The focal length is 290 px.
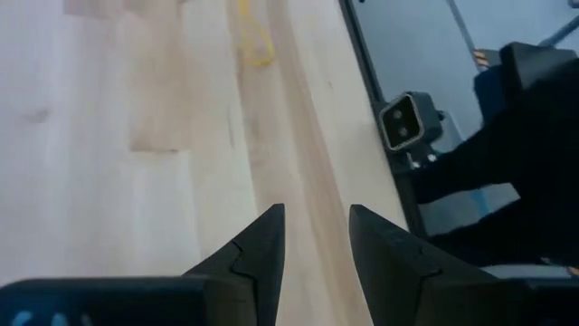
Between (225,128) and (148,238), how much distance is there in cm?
10.4

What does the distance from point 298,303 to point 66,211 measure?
0.567 feet

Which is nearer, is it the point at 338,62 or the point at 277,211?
the point at 277,211

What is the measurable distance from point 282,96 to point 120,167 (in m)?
0.150

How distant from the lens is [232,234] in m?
0.222

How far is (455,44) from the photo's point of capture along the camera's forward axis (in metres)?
1.889

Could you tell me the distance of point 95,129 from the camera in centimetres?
21.4

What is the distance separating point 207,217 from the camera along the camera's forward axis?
0.720 ft

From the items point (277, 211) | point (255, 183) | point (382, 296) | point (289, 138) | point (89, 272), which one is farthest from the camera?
point (289, 138)

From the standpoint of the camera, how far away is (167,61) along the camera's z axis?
0.252 metres

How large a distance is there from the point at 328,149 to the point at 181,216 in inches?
5.56

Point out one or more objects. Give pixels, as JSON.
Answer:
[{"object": "yellow rubber band", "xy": [254, 41]}]

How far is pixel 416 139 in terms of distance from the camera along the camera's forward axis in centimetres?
25.8

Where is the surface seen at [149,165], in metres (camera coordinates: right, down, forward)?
(-0.107, 0.000, 0.218)

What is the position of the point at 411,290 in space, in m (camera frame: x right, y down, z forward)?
(0.026, 0.027, 0.063)

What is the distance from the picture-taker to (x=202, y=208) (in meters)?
0.221

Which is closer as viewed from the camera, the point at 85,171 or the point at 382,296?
the point at 382,296

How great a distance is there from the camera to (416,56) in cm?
170.8
